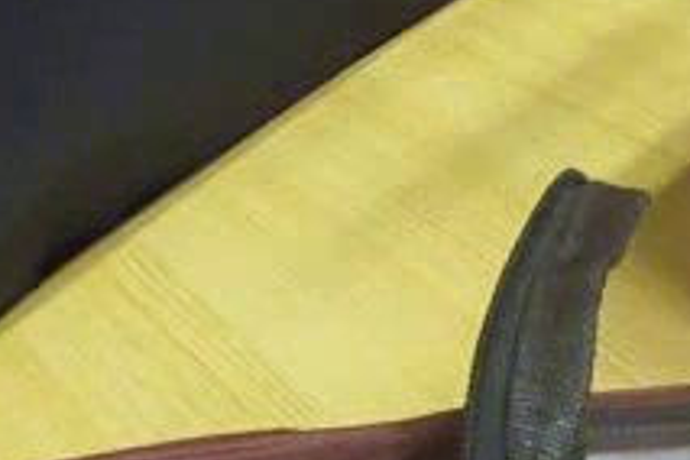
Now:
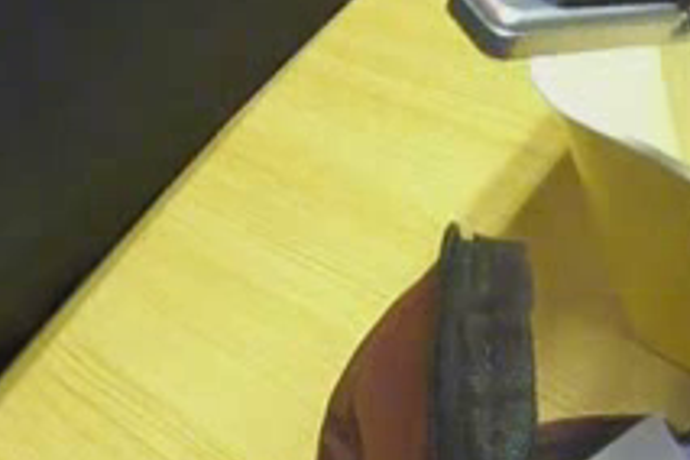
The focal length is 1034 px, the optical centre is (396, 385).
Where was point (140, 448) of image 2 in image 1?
[196, 368]
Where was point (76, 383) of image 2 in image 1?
[135, 294]
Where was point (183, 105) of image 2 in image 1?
[315, 34]
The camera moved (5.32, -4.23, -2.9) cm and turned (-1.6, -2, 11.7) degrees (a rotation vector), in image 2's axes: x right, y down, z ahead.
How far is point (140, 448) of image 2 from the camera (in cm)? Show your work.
Match in image 1: (196, 368)
Lens distortion: too large to triangulate
Depth by eye ≈ 55.0 cm
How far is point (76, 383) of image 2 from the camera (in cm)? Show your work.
Match in image 1: (135, 294)
Lens distortion: too large to triangulate
Depth by eye ≈ 58.0 cm
